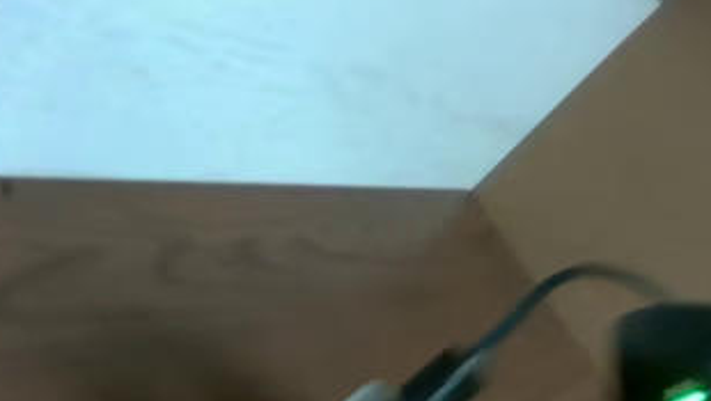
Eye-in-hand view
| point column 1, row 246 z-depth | 51.4 cm. |
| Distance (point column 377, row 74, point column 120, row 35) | 25.9 cm. |
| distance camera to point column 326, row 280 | 70.6 cm. |
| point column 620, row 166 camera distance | 92.4 cm. |
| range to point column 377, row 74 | 70.6 cm. |
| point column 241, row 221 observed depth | 69.0 cm. |
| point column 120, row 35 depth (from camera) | 51.3 cm. |
